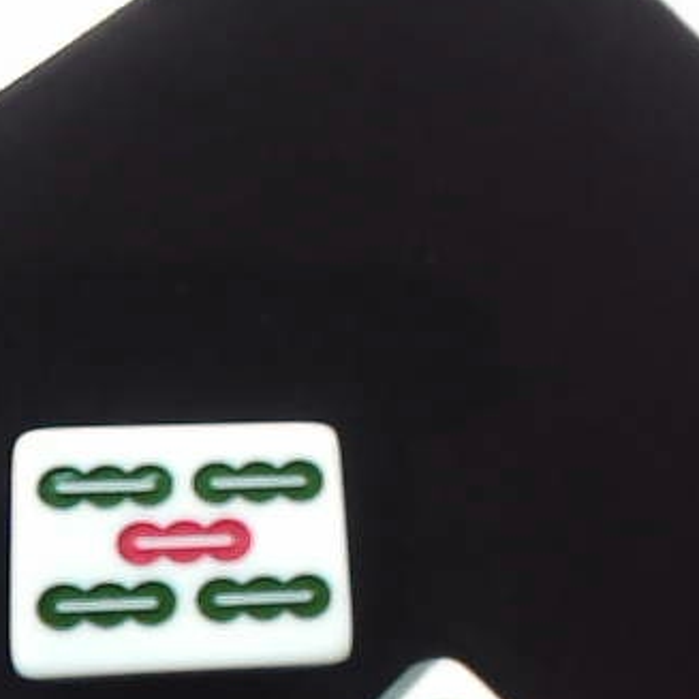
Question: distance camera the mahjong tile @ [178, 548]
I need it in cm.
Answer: 12.7

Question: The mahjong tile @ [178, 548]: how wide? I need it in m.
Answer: 0.044

